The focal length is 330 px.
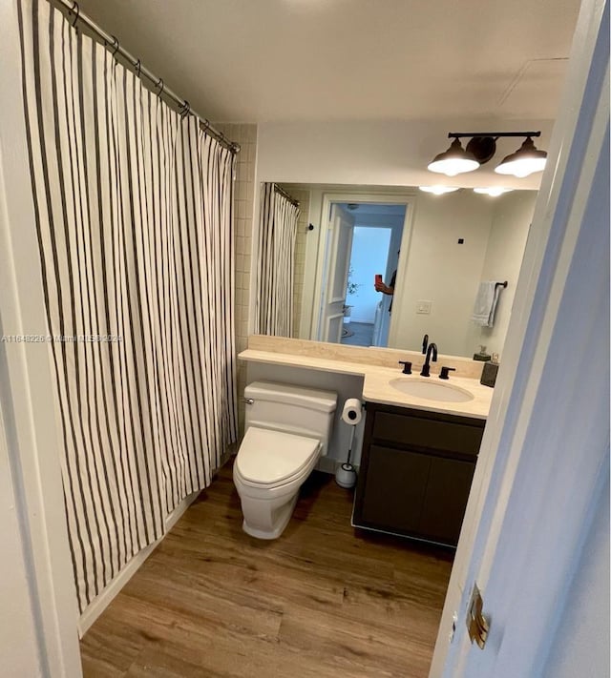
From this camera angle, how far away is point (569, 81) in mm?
400

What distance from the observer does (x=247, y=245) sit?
2100 millimetres

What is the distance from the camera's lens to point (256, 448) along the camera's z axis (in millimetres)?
1743

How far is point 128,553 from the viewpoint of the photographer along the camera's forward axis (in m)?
1.38

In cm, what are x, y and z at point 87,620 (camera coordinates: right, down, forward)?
(-83, 107, 125)

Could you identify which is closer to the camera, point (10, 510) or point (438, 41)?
point (10, 510)

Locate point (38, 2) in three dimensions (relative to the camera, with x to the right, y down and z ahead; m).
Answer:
(-0.67, -0.85, 0.83)

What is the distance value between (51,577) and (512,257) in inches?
88.8

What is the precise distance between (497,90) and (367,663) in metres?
2.39

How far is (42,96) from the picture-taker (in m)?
0.87

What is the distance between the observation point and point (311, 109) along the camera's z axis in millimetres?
1736

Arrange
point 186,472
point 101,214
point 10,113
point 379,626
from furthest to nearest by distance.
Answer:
point 186,472
point 379,626
point 101,214
point 10,113

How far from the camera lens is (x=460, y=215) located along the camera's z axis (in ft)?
6.21

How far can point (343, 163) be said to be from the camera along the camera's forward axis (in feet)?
6.25

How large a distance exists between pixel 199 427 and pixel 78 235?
1157mm

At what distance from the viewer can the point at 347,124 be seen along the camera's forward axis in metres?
1.86

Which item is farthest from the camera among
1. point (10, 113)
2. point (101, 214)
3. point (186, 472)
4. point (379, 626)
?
point (186, 472)

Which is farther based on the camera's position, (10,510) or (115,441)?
(115,441)

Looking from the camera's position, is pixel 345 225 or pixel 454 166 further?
pixel 345 225

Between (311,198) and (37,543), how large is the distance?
2.00 meters

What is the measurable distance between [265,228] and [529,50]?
1452 millimetres

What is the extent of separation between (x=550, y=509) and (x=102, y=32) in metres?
1.62

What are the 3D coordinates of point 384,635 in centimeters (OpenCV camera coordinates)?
(32, 119, 131)
